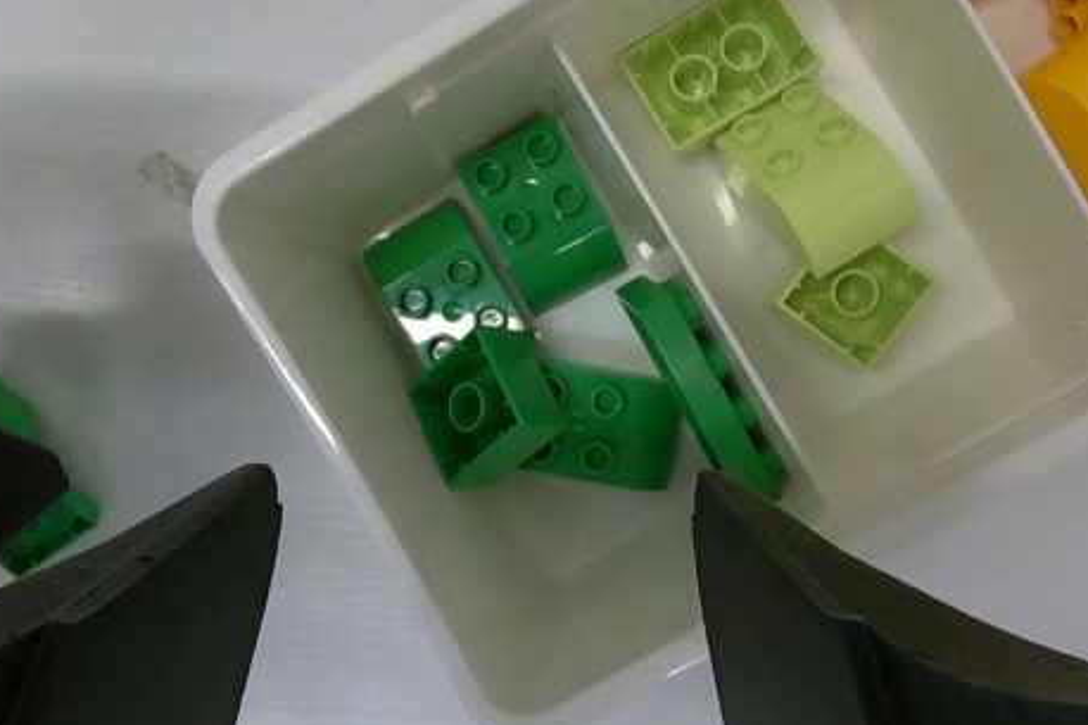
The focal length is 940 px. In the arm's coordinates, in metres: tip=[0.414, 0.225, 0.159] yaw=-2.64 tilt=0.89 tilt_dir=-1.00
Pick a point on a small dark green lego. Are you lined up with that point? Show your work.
Small dark green lego: at (530, 188)
Spot straight below the gripper: (528, 452)
Gap right in the picture ≈ -0.001 m
Gap up in the picture ≈ 0.071 m
Picture right, in the arm's axes = (cos(yaw), sin(yaw)) = (cos(-2.64), sin(-2.64)) = (-0.877, -0.481)
Picture up, in the arm's axes = (-sin(yaw), cos(yaw)) = (0.481, -0.877)
Move = gap right * picture right + gap up * picture up = -0.001 * (-0.877, -0.481) + 0.071 * (0.481, -0.877) = (0.035, -0.062) m
Goal = tip + move = (0.414, 0.225) + (0.035, -0.062) = (0.449, 0.163) m
Length of the move = sqrt(0.035^2 + (-0.062)^2) = 0.071 m
Lined up (within 0.02 m)? 0.071 >= 0.02, so no
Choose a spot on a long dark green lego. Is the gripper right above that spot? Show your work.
Long dark green lego: at (431, 269)
Spot straight below the gripper: (528, 452)
Gap right in the picture ≈ -0.029 m
Gap up in the picture ≈ 0.049 m
Picture right, in the arm's axes = (cos(yaw), sin(yaw)) = (cos(-2.64), sin(-2.64)) = (-0.877, -0.481)
Picture up, in the arm's axes = (-sin(yaw), cos(yaw)) = (0.481, -0.877)
Move = gap right * picture right + gap up * picture up = -0.029 * (-0.877, -0.481) + 0.049 * (0.481, -0.877) = (0.049, -0.029) m
Goal = tip + move = (0.414, 0.225) + (0.049, -0.029) = (0.463, 0.196) m
Length of the move = sqrt(0.049^2 + (-0.029)^2) = 0.057 m
Lined up (within 0.02 m)? 0.057 >= 0.02, so no
